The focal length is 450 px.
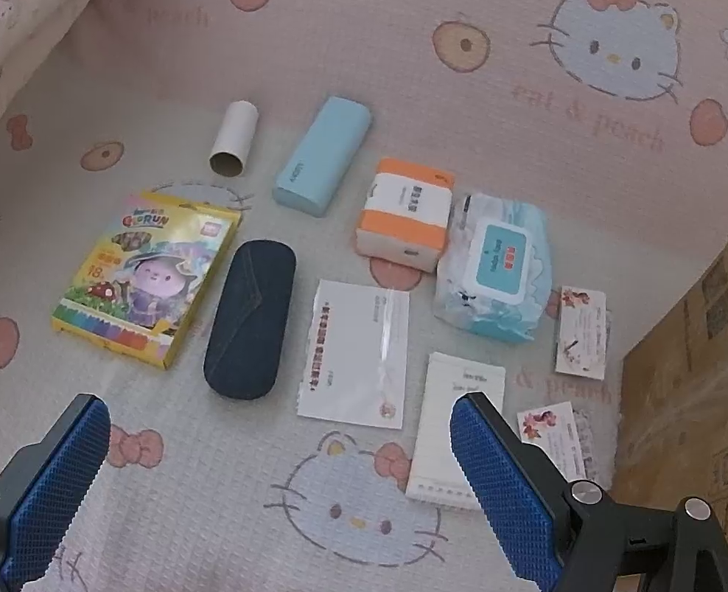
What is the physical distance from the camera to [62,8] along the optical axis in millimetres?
340

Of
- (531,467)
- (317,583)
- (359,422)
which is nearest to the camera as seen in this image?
(531,467)

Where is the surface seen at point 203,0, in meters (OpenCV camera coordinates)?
(-0.189, -0.377, 0.462)

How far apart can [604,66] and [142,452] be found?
0.617 metres

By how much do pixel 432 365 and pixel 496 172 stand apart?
0.872ft

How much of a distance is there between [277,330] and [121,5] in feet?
1.688

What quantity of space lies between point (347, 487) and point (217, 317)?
0.178 metres

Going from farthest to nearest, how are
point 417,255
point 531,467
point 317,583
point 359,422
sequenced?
point 417,255
point 359,422
point 317,583
point 531,467

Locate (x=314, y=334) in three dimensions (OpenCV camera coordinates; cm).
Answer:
(-4.4, 3.4, 40.0)

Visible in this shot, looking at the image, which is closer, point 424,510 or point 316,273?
point 424,510

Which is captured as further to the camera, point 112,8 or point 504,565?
point 112,8

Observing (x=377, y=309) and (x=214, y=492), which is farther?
(x=377, y=309)

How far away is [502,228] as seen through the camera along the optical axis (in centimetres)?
44.6

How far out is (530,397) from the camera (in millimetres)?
396

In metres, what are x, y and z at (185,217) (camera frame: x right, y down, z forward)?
(-0.187, -0.083, 0.448)

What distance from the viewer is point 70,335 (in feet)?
1.181

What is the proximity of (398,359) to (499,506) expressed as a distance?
306 millimetres

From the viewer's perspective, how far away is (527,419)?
0.377m

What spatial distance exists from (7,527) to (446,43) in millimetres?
542

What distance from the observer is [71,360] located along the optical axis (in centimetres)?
34.7

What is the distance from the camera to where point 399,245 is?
0.426 m

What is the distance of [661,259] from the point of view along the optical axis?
512mm

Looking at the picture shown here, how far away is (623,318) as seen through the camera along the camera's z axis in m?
0.457
